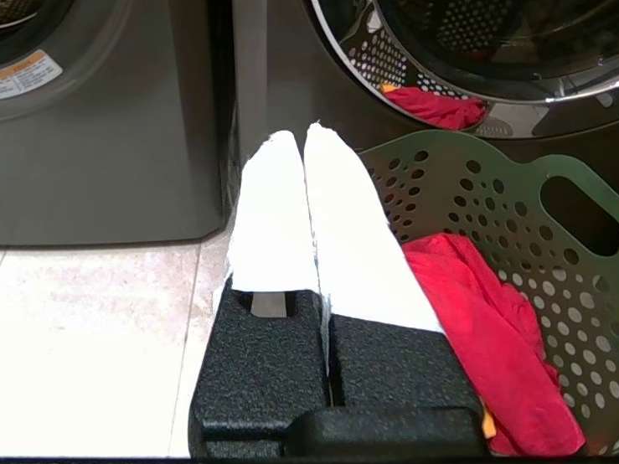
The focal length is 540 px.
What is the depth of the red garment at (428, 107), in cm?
66.8
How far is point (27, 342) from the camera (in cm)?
79.0
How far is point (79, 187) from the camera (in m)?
0.804
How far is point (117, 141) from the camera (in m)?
0.747
